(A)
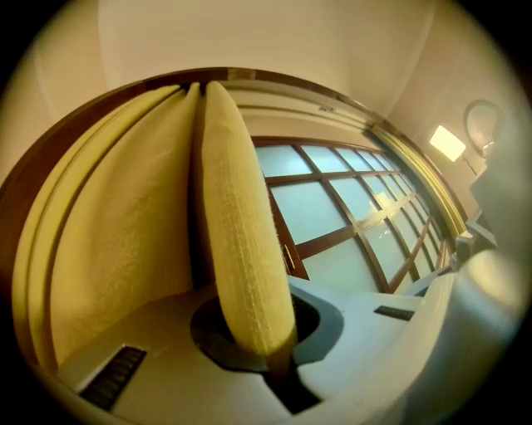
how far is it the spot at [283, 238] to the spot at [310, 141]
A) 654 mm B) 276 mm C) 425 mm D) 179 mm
A
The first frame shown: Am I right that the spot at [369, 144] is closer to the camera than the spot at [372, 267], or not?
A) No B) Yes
A
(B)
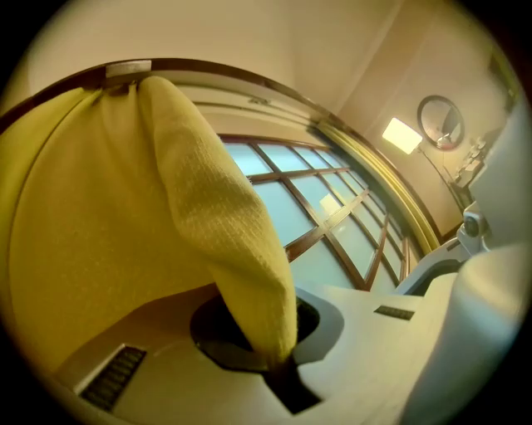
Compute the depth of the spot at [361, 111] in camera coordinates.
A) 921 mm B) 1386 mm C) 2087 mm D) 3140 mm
B
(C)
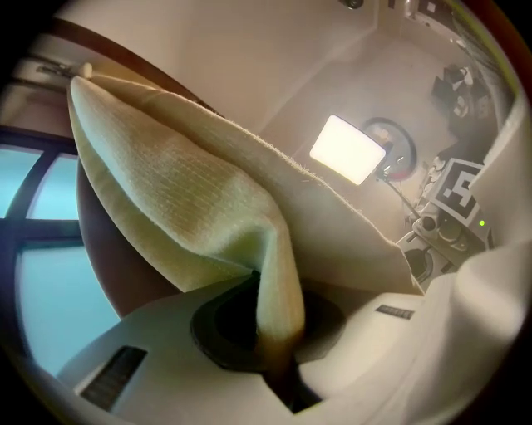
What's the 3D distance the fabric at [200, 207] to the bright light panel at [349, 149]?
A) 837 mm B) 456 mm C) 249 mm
A
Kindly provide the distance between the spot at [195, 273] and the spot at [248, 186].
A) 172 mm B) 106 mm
B
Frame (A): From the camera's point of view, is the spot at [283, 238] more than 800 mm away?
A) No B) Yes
A
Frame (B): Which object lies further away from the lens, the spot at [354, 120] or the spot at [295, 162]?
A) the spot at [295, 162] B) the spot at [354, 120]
B
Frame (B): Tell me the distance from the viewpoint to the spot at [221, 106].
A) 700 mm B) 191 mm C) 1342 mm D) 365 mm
A
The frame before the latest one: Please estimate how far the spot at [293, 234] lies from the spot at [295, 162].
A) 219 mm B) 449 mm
B
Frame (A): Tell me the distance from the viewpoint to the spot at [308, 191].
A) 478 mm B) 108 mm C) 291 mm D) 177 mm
A
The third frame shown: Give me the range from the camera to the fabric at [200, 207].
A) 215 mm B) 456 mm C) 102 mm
C
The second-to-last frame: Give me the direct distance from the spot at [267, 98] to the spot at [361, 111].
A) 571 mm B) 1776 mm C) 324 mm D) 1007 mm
B
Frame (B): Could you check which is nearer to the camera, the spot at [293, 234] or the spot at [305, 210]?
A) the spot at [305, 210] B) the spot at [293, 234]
B
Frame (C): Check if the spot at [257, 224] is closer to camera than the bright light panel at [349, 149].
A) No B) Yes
B
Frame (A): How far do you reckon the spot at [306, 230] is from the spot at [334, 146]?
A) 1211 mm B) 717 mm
B
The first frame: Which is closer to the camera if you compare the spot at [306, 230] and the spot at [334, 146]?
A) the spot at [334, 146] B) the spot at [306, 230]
B
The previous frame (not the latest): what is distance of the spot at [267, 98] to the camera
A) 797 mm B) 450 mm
A
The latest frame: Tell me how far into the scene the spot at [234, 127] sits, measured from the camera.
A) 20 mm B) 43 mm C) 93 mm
C
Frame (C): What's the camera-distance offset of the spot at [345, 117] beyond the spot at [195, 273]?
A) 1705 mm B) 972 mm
B
